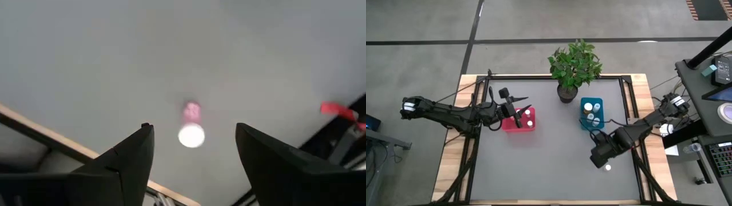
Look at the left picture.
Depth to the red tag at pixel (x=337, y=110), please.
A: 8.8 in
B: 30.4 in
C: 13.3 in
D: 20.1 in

A: 8.8 in

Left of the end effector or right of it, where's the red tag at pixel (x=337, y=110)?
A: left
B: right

B: right

